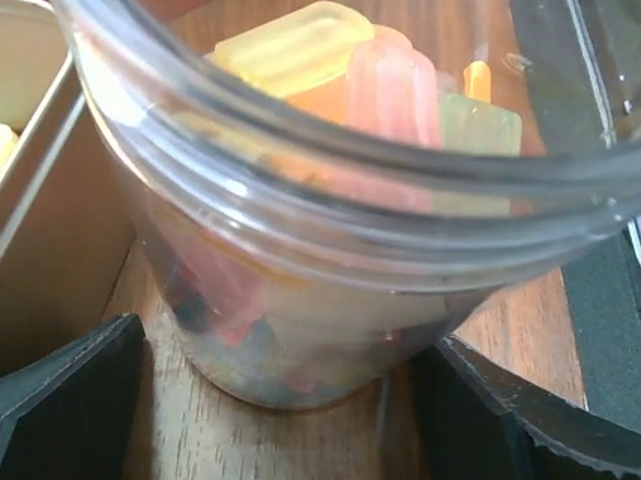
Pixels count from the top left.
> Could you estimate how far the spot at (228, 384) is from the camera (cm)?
In camera coordinates, the spot at (228, 384) has a depth of 13.4 cm.
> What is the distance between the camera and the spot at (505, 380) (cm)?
In camera coordinates, the spot at (505, 380) has a depth of 10.3 cm.
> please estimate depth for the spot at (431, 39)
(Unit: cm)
The scene depth at the spot at (431, 39) is 21.6 cm.
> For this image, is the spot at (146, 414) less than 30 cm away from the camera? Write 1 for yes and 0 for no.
1
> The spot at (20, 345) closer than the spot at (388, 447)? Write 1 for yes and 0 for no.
1
